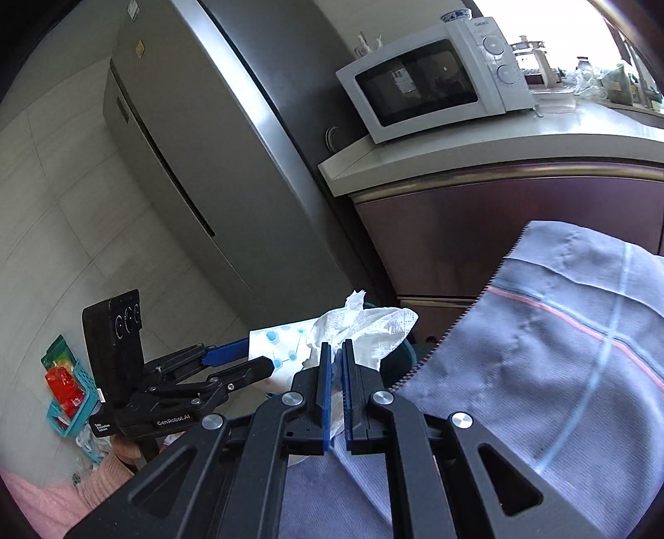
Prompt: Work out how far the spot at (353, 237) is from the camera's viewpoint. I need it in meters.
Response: 0.658 m

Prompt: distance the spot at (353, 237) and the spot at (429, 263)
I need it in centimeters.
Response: 20.8 cm

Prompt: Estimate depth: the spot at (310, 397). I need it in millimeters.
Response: 86 mm

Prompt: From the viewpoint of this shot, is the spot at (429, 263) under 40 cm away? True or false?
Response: false

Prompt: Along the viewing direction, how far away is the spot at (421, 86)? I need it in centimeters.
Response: 45.5 cm

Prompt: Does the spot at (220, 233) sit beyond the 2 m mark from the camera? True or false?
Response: false

